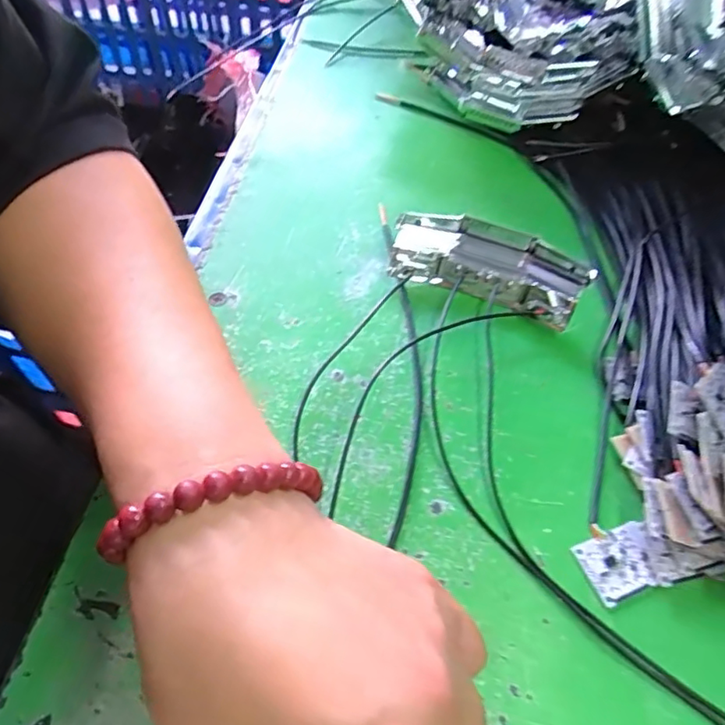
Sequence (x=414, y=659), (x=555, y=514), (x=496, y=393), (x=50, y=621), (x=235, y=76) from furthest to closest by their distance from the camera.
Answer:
(x=235, y=76) → (x=496, y=393) → (x=555, y=514) → (x=50, y=621) → (x=414, y=659)

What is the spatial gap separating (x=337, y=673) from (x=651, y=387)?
208 millimetres

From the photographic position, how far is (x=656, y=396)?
0.27m

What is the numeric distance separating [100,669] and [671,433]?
0.24 m

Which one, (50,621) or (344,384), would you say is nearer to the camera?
(50,621)

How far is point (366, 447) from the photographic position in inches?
10.31

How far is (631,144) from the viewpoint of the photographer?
372mm

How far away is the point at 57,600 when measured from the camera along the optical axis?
0.22 m

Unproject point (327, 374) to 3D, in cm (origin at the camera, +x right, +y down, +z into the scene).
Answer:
(-1.7, 0.6, 28.4)

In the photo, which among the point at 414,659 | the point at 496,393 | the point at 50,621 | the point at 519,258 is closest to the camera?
the point at 414,659

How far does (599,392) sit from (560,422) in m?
0.03

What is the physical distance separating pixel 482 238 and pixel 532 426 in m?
0.11

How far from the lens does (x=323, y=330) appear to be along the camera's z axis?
299 millimetres

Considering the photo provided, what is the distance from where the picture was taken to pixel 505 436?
0.27 metres

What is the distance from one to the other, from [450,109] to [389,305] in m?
0.18

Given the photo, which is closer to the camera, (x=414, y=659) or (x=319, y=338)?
(x=414, y=659)

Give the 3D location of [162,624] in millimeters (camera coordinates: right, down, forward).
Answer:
(-49, 64, 144)

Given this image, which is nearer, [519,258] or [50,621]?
[50,621]

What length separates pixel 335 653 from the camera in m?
0.14

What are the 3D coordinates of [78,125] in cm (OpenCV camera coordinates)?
(-11.5, -9.6, 24.1)

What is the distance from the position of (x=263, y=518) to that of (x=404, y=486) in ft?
0.33

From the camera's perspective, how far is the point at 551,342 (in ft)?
0.99

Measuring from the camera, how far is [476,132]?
0.40 m
